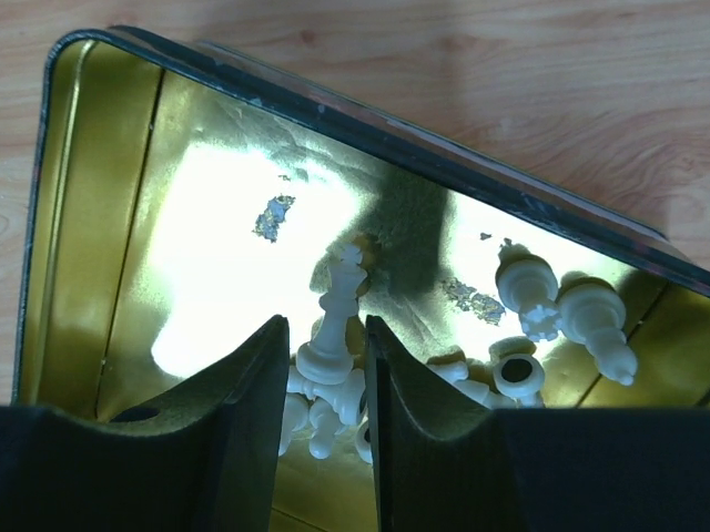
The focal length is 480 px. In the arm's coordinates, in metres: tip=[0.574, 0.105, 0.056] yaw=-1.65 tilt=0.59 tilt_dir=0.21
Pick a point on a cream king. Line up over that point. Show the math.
Cream king: at (340, 294)
Where the gripper would land: (331, 315)
Offset right in the picture ~ 0.002 m
Offset up in the picture ~ 0.007 m
Picture right, in the arm's axes = (cos(yaw), sin(yaw)) = (cos(-1.65), sin(-1.65)) = (-0.079, -0.997)
Picture up, in the arm's axes = (-sin(yaw), cos(yaw)) = (0.997, -0.079)
Move = offset right * picture right + offset up * picture up = 0.002 * (-0.079, -0.997) + 0.007 * (0.997, -0.079) = (0.007, -0.003) m
New position = tip + move = (0.574, 0.105) + (0.007, -0.003) = (0.581, 0.102) m
Distance to move = sqrt(0.007**2 + (-0.003)**2) = 0.008 m
Lined up already (within 0.02 m)? 0.008 < 0.02, so yes
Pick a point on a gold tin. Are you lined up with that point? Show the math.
Gold tin: at (90, 222)
Where the gripper would land: (331, 315)
Offset right in the picture ~ -0.068 m
Offset up in the picture ~ 0.034 m
Picture right, in the arm's axes = (cos(yaw), sin(yaw)) = (cos(-1.65), sin(-1.65)) = (-0.079, -0.997)
Picture up, in the arm's axes = (-sin(yaw), cos(yaw)) = (0.997, -0.079)
Move = offset right * picture right + offset up * picture up = -0.068 * (-0.079, -0.997) + 0.034 * (0.997, -0.079) = (0.039, 0.065) m
New position = tip + move = (0.574, 0.105) + (0.039, 0.065) = (0.613, 0.170) m
Distance to move = sqrt(0.039**2 + 0.065**2) = 0.076 m
Lined up (within 0.02 m)? 0.076 >= 0.02, so no
